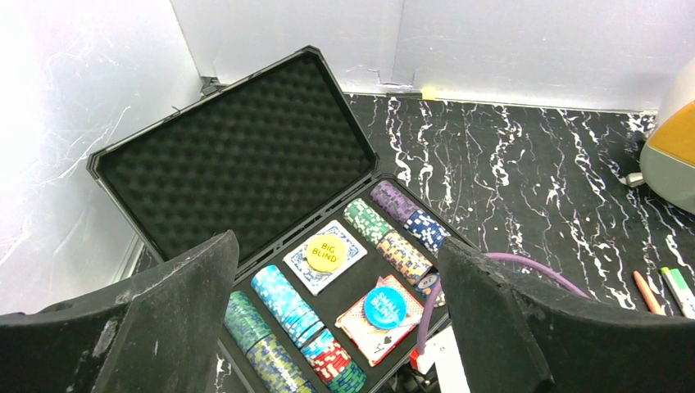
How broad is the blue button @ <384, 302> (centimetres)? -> Around 4.9 cm, I'd say.
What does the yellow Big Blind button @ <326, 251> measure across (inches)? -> It's about 2.0 in across.
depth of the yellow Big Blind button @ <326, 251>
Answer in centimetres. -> I'd estimate 44.9 cm.
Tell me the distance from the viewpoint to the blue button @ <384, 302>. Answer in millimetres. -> I'd say 412 mm.
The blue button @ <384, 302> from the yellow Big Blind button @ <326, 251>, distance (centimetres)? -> Looks like 9.5 cm.
